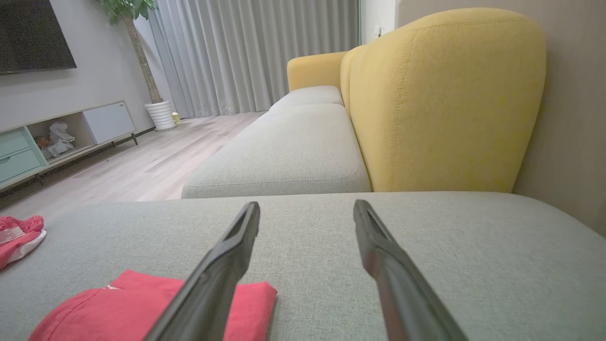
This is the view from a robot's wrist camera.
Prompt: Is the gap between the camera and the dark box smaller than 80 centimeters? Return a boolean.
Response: no dark box in view

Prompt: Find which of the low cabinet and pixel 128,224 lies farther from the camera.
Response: the low cabinet

